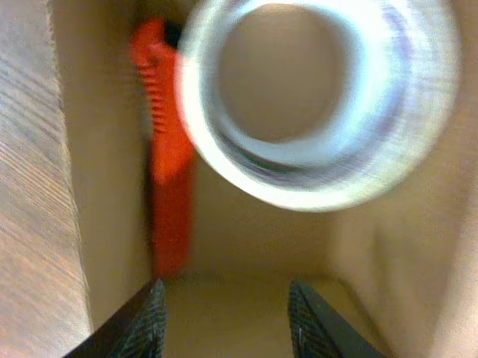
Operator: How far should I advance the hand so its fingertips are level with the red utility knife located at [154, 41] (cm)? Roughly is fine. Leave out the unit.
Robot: 11
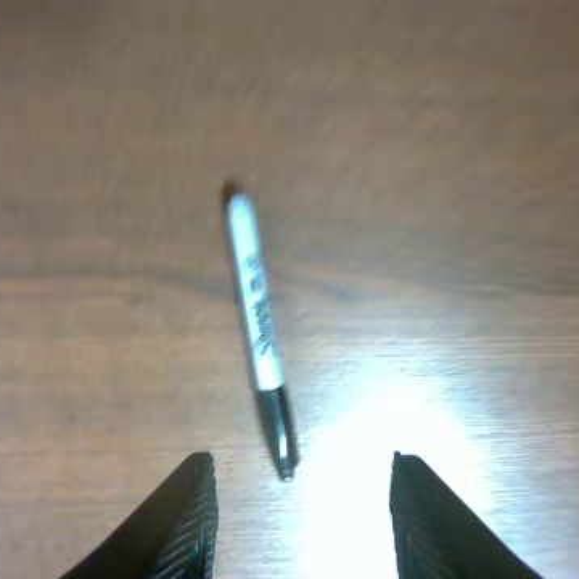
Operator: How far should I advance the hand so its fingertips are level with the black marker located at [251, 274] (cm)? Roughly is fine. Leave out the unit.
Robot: 14
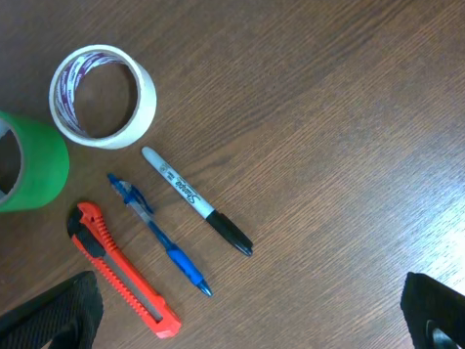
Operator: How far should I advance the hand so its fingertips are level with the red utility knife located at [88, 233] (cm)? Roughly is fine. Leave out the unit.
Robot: 17
